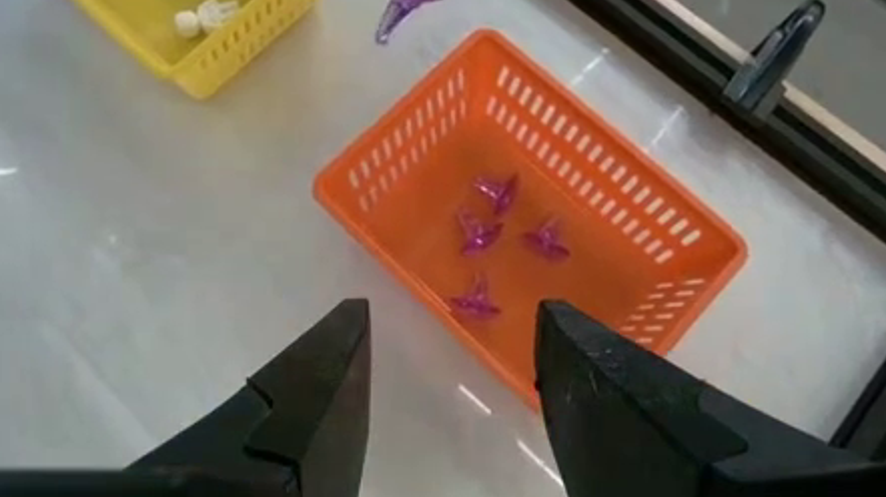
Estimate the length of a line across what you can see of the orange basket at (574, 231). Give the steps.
Physical size ≈ 15.1 cm
Opposite edges: (402, 96), (666, 351)
Size in pixels = √((666 - 402)² + (351 - 96)²) = 367 px
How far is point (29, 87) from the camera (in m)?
0.346
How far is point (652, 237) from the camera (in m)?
0.307
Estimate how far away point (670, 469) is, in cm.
6.6
